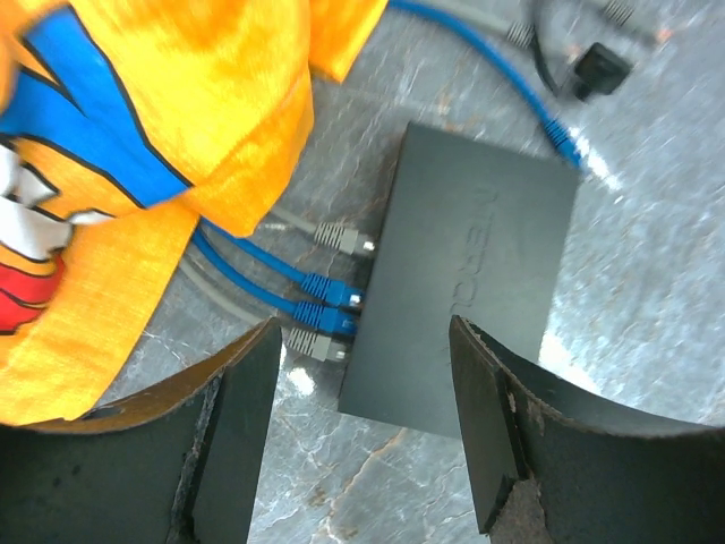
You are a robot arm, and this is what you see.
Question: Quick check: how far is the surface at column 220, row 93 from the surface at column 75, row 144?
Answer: 2.2 inches

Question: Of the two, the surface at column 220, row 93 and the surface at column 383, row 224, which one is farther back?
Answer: The surface at column 383, row 224

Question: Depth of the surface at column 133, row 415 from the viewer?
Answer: 2.8 inches

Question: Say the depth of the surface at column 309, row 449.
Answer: 10.0 inches

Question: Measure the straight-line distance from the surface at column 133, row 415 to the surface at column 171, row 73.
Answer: 5.6 inches

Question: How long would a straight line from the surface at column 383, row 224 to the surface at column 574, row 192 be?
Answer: 4.2 inches

